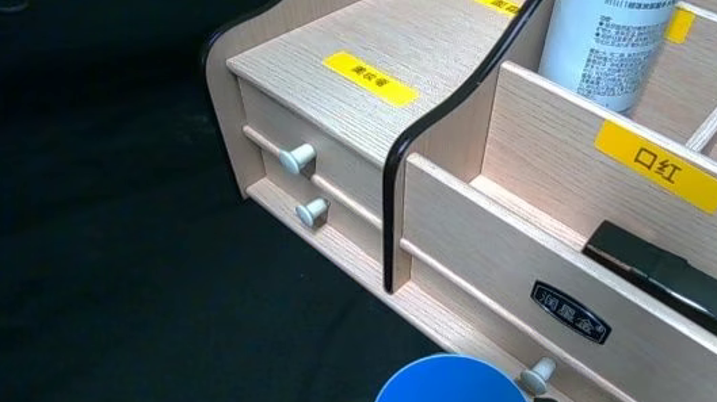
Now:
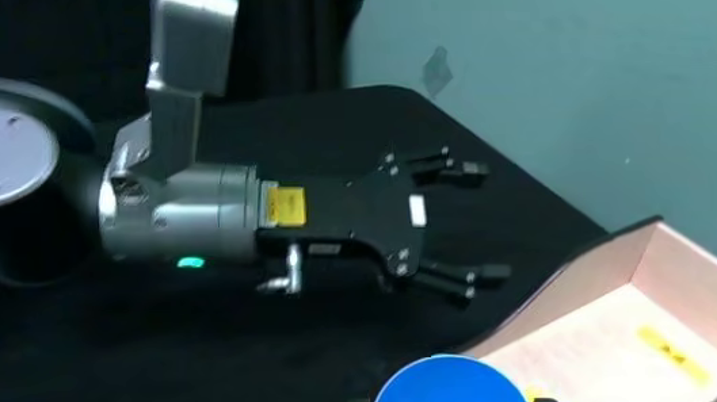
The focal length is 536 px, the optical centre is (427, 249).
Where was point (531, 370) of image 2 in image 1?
[343, 35]
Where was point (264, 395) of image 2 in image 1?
[64, 166]
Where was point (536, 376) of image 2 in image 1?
[348, 40]
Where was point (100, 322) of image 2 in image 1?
out of view
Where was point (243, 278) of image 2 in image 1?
[21, 63]
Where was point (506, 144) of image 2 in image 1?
out of view
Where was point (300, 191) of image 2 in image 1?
out of view
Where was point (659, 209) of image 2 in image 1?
out of view
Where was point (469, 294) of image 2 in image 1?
out of view
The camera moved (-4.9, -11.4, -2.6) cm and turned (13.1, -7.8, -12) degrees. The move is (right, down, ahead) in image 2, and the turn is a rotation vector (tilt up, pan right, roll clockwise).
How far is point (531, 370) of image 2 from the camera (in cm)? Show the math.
In image 1: (343, 35)
Lens distortion: small
Corrected for the turn = (343, 35) rotated by (-13.1, 7.8, 12) degrees = (450, 163)
Disparity in y = 163 - 370 = -207 px
Pixels from centre = 163 - 249 = -86 px
Depth = (focal length * move down - pixels from centre * move ahead) / disparity = (536 * (-11.4) - (-86) * (-2.6)) / (-207) = (-6110.4 - 223.6) / (-207) = -6334 / (-207) = 30.6 cm
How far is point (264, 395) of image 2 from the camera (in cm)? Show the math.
In image 1: (64, 166)
Lens distortion: small
Corrected for the turn = (64, 166) rotated by (-13.1, 7.8, 12) degrees = (178, 231)
Disparity in y = 231 - 395 = -164 px
Pixels from centre = 231 - 249 = -18 px
Depth = (focal length * move down - pixels from centre * move ahead) / disparity = (536 * (-11.4) - (-18) * (-2.6)) / (-164) = (-6110.4 - 46.8) / (-164) = -6157.2 / (-164) = 37.5 cm
